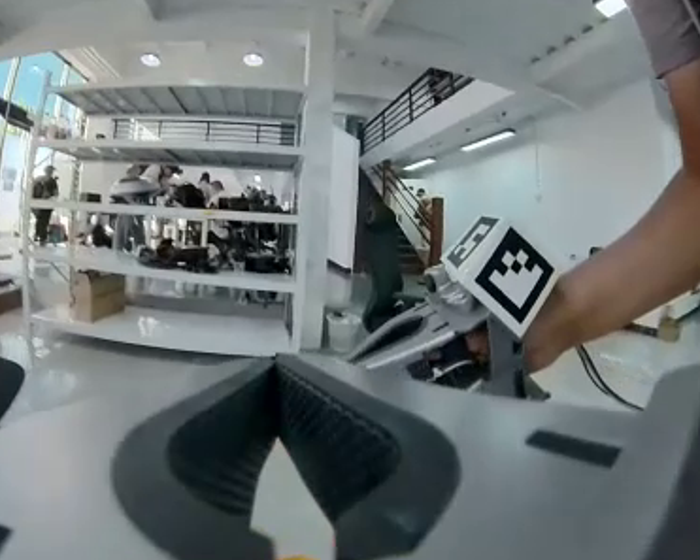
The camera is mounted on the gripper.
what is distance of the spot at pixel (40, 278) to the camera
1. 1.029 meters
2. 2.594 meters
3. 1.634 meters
3

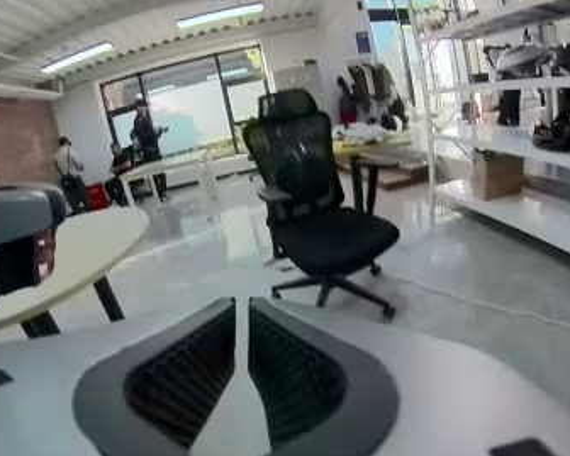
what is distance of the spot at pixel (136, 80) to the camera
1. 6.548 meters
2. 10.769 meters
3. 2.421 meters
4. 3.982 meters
4

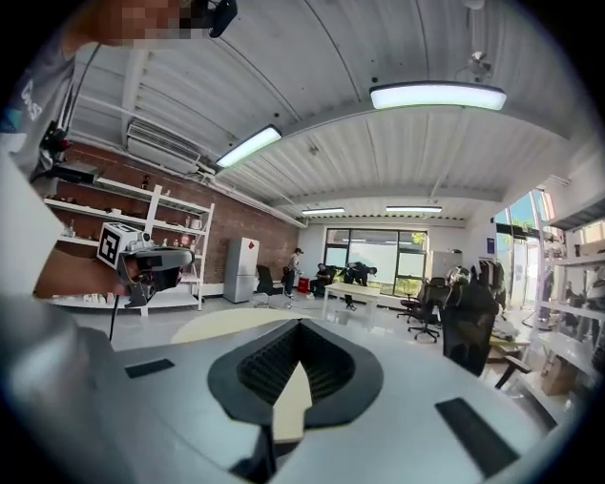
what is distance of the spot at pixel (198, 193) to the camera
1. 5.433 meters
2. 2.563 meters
2

